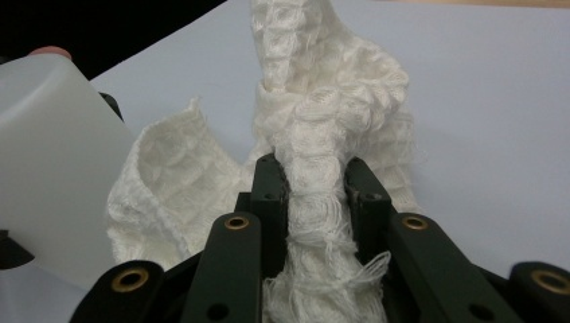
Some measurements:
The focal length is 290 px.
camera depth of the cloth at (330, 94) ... 104mm
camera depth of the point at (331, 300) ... 72mm
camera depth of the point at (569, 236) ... 147mm
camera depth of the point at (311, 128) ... 94mm
